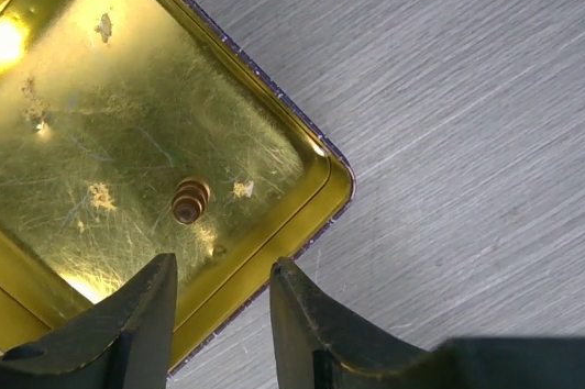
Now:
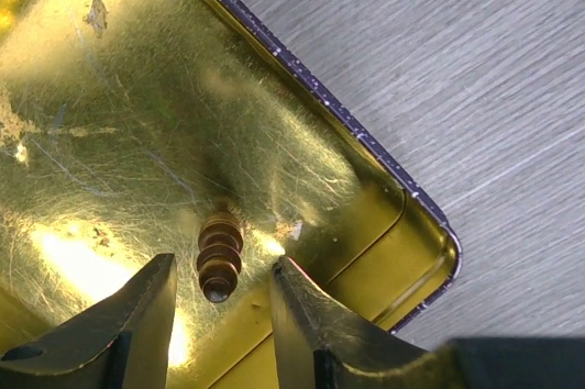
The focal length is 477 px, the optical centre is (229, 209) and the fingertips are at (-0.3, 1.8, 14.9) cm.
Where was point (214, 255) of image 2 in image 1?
[185, 194]
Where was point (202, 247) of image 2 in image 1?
[177, 193]
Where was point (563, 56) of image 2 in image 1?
[438, 62]
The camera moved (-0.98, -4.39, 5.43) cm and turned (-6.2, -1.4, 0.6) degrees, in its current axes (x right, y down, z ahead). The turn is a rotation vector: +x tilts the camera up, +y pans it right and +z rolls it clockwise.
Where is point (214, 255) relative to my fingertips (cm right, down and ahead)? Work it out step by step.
In image 1: (185, 194)
Lens distortion: small
Corrected for the turn = (185, 194) rotated by (6.2, 1.4, -0.6) degrees = (196, 142)
Disparity in y = 142 - 255 = -113 px
Pixels from centre = 142 - 209 = -67 px
Depth = (focal length * move down - pixels from centre * move ahead) / disparity = (477 * (-4.39) - (-67) * 5.43) / (-113) = (-2094.03 - (-363.81)) / (-113) = -1730.22 / (-113) = 15.3 cm
Right of the camera = (x - centre x) * depth / focal length = (214 - 229) * 15.3 / 477 = -0.5 cm
Down from the camera = (y - centre y) * depth / focal length = (255 - 209) * 15.3 / 477 = 1.5 cm
Offset = (right, down, depth) - fingertips = (-0.5, 1.5, 15.3) - (-0.3, 1.8, 14.9) = (-0.2, -0.3, 0.4) cm
Is that point where the fingertips would close? yes
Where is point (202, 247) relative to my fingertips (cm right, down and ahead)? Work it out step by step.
In image 1: (177, 193)
Lens distortion: small
Corrected for the turn = (177, 193) rotated by (6.2, 1.4, -0.6) degrees = (188, 142)
Disparity in y = 142 - 247 = -105 px
Pixels from centre = 142 - 209 = -67 px
Depth = (focal length * move down - pixels from centre * move ahead) / disparity = (477 * (-4.39) - (-67) * 5.43) / (-105) = (-2094.03 - (-363.81)) / (-105) = -1730.22 / (-105) = 16.5 cm
Right of the camera = (x - centre x) * depth / focal length = (202 - 229) * 16.5 / 477 = -0.9 cm
Down from the camera = (y - centre y) * depth / focal length = (247 - 209) * 16.5 / 477 = 1.3 cm
Offset = (right, down, depth) - fingertips = (-0.9, 1.3, 16.5) - (-0.3, 1.8, 14.9) = (-0.6, -0.5, 1.6) cm
Is that point where the fingertips would close? maybe
